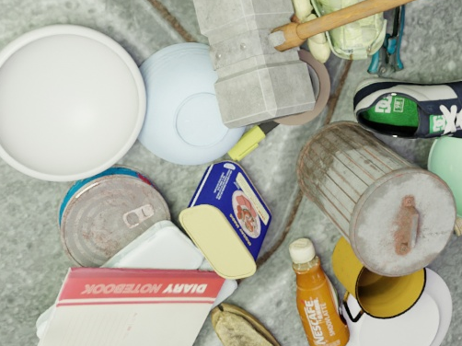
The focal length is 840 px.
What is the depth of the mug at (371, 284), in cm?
112.8
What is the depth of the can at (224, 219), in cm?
102.8
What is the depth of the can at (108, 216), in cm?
101.4
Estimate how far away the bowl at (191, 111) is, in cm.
98.7
